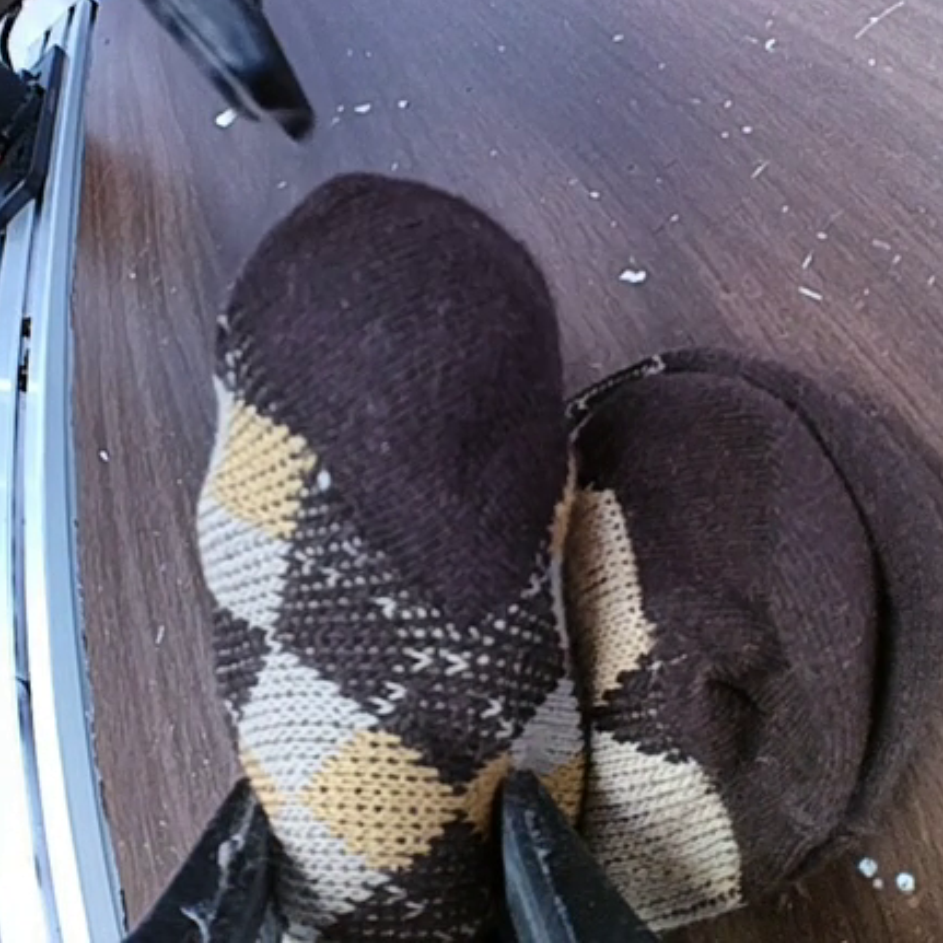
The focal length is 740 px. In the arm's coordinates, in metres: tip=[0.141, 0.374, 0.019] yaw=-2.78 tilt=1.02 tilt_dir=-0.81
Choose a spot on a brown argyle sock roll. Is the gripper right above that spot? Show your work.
Brown argyle sock roll: at (762, 594)
Spot straight below the gripper: (387, 811)
Offset right in the image ~ 0.053 m
Offset up in the image ~ 0.022 m
Image right, in the arm's axes = (cos(yaw), sin(yaw)) = (cos(-2.78), sin(-2.78)) = (-0.935, -0.354)
Image up, in the arm's axes = (-sin(yaw), cos(yaw)) = (0.354, -0.935)
Move = offset right * image right + offset up * image up = 0.053 * (-0.935, -0.354) + 0.022 * (0.354, -0.935) = (-0.042, -0.039) m
New position = tip + move = (0.141, 0.374) + (-0.042, -0.039) = (0.099, 0.335) m
Length of the move = sqrt((-0.042)**2 + (-0.039)**2) = 0.057 m
Lined up (within 0.02 m)? 0.057 >= 0.02, so no
